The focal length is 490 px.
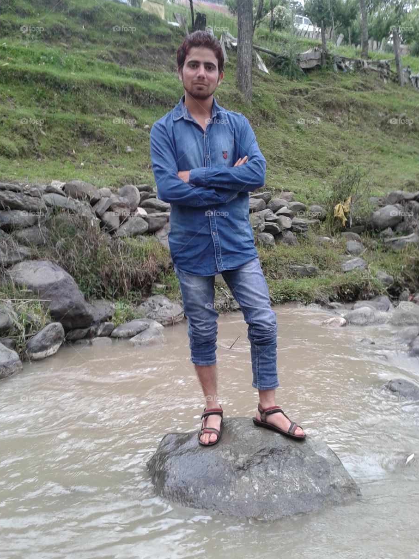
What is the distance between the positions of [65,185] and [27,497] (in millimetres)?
4947

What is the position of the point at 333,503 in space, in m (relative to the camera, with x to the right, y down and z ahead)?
(0.55, 1.00, 2.19)

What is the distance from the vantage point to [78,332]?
523 cm

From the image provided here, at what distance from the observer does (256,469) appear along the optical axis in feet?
7.51

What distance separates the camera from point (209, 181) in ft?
7.55

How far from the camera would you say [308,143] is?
12.1 meters

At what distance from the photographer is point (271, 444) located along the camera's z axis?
7.86ft

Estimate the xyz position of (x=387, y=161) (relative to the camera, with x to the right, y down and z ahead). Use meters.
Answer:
(4.60, -3.03, 12.69)

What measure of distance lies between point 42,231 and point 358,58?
1724cm

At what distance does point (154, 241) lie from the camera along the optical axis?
260 inches

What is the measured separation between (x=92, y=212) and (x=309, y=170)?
6.20 metres

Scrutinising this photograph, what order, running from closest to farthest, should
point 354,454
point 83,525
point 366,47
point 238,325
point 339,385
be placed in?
point 83,525 < point 354,454 < point 339,385 < point 238,325 < point 366,47

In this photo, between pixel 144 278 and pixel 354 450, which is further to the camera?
pixel 144 278

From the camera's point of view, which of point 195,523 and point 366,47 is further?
point 366,47

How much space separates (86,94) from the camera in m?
9.61

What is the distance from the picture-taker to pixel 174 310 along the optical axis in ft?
19.3

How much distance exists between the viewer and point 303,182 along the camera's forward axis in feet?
33.3

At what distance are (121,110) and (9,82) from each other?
2.10m

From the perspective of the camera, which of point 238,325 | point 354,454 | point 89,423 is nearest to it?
point 354,454

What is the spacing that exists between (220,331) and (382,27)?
29.0 meters

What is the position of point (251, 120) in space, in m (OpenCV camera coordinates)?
(1.03, -3.90, 12.05)

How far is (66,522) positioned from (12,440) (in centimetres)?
100

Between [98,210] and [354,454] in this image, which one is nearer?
[354,454]
